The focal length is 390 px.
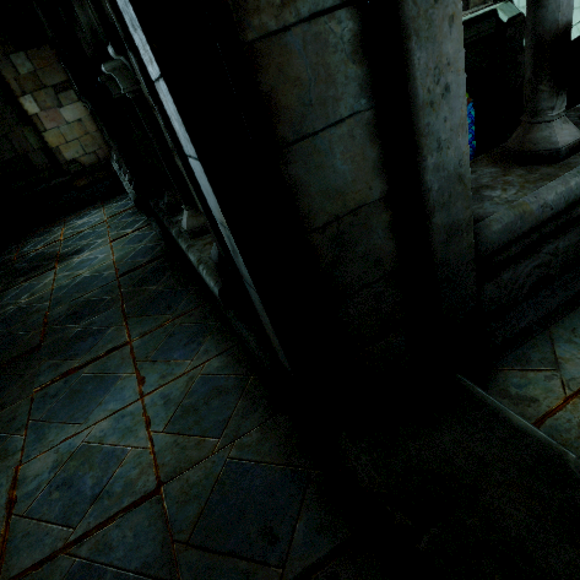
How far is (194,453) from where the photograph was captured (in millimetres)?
2491

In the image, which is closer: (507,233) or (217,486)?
(507,233)

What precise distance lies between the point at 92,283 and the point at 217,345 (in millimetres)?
3215

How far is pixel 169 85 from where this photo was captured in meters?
1.38

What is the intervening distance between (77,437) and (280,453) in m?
1.75

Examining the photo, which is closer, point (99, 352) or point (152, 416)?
point (152, 416)

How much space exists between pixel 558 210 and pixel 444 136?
39.7 inches

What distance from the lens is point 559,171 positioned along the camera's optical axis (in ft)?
7.16

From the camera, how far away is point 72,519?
7.73 feet

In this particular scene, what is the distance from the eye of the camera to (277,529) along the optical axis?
187cm

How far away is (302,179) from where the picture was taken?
1.49 metres

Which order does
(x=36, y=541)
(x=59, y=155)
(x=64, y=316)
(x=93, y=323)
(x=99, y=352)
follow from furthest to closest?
(x=59, y=155), (x=64, y=316), (x=93, y=323), (x=99, y=352), (x=36, y=541)

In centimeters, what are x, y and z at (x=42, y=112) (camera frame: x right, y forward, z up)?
(-579, 972, 412)

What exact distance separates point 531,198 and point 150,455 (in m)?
2.77

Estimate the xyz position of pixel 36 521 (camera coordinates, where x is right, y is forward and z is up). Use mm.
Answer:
(-1607, 2431, -1475)

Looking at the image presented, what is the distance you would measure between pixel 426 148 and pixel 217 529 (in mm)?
2060

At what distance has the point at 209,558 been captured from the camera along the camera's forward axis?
186 cm

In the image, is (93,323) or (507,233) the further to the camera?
(93,323)

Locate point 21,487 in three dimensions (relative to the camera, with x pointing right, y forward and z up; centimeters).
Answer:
(-189, 273, -140)

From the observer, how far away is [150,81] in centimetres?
178

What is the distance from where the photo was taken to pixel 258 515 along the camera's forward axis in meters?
1.96

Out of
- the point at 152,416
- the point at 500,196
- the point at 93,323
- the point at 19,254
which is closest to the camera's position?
the point at 500,196

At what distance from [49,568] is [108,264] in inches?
187
